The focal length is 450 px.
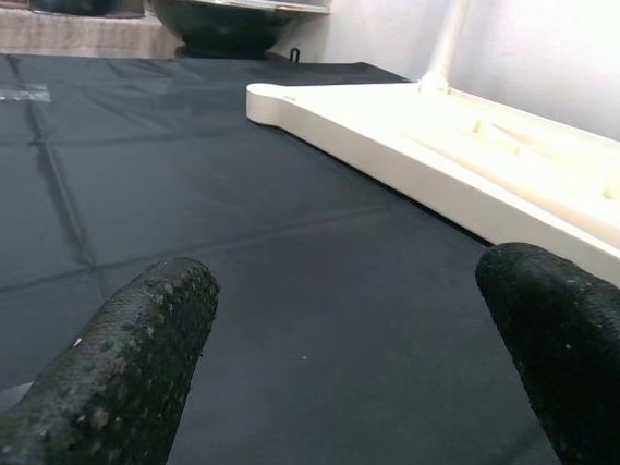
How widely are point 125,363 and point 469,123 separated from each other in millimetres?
580

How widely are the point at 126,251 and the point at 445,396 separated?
192mm

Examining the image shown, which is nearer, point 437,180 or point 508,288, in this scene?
point 508,288

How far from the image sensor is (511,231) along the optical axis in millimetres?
313

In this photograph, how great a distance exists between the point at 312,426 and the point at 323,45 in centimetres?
96.7

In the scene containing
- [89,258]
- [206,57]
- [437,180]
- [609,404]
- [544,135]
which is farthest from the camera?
[206,57]

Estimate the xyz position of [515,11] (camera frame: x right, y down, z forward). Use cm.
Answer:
(31.8, -34.3, 67.8)

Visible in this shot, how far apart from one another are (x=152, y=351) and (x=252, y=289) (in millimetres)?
181

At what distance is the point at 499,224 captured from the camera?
0.319 meters

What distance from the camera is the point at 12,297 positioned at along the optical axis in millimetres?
219

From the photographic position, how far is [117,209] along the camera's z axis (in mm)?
303

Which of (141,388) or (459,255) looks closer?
(141,388)

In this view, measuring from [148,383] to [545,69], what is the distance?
757 mm

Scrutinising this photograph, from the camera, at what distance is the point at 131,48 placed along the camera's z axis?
1.108 meters

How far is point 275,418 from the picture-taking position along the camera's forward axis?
0.180 meters

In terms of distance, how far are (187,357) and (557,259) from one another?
7.3 centimetres

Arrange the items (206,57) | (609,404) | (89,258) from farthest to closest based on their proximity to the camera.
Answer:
(206,57)
(89,258)
(609,404)

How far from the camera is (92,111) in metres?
0.459

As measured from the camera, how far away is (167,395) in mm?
75

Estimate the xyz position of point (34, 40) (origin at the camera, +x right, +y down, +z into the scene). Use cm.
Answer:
(-61.4, -42.7, 99.8)

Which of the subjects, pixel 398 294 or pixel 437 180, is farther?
pixel 437 180

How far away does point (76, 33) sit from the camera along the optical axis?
40.68 inches

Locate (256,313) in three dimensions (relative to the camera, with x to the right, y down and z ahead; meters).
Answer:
(-0.028, 0.042, 0.233)
